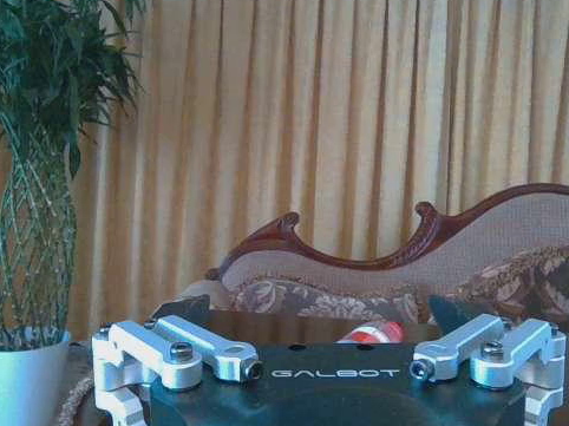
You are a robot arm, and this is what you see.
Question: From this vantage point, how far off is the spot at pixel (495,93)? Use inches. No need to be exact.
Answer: The depth is 96 in.

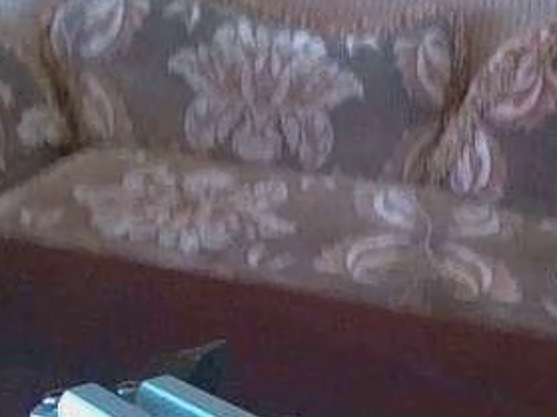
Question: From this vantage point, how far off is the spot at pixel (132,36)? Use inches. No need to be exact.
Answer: The depth is 52 in.

